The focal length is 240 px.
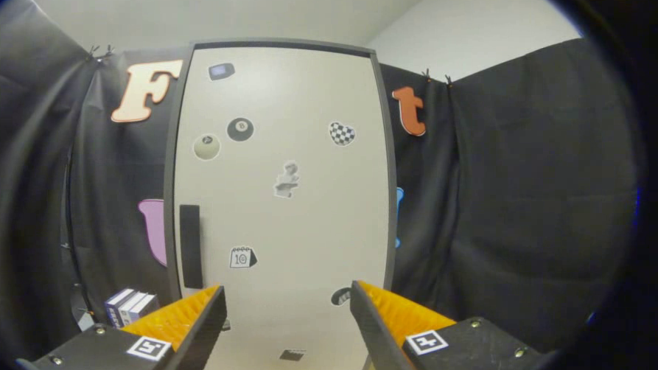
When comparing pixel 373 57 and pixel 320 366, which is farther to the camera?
pixel 373 57

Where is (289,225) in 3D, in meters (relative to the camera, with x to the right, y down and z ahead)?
(-0.058, 0.070, 0.357)

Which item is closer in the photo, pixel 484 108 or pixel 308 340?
pixel 308 340

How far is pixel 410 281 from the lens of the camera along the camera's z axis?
1.054 metres

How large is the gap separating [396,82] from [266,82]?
3.369 feet

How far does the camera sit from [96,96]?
2.033 feet

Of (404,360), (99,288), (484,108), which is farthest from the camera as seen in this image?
(484,108)

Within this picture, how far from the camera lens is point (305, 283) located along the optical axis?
35.5cm

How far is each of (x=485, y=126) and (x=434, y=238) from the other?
645mm

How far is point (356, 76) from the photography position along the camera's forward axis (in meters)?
0.429

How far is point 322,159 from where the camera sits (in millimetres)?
383

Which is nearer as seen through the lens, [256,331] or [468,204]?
[256,331]

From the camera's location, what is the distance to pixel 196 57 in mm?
343

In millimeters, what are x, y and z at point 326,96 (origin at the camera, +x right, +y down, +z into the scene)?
(0, -180, 402)

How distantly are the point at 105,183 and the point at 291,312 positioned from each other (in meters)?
0.906

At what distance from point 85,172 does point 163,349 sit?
1080 millimetres

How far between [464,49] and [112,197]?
2.099 meters

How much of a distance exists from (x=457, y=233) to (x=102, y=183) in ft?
5.007

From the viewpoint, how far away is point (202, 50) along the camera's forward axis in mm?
347

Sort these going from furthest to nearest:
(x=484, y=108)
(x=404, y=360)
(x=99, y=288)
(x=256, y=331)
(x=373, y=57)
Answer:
(x=484, y=108) → (x=99, y=288) → (x=373, y=57) → (x=256, y=331) → (x=404, y=360)

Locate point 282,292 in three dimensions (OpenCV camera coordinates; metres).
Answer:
(-0.068, 0.195, 0.342)

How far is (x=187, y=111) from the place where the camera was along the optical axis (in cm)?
32.8

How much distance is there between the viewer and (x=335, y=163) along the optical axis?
1.276ft
